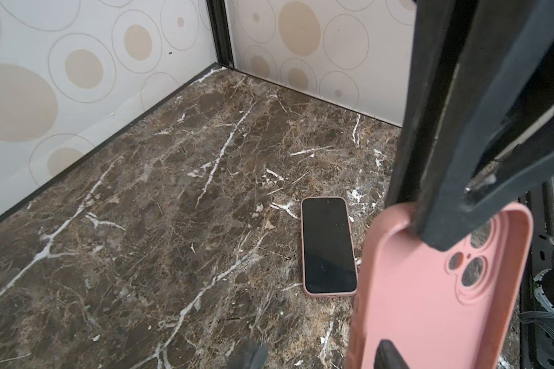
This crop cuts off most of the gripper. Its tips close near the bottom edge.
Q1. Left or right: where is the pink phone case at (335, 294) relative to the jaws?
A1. right

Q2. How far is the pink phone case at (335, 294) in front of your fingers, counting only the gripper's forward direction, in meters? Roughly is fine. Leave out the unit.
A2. 0.21

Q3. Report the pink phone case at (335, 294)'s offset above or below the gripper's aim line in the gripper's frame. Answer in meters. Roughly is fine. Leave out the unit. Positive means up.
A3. -0.18

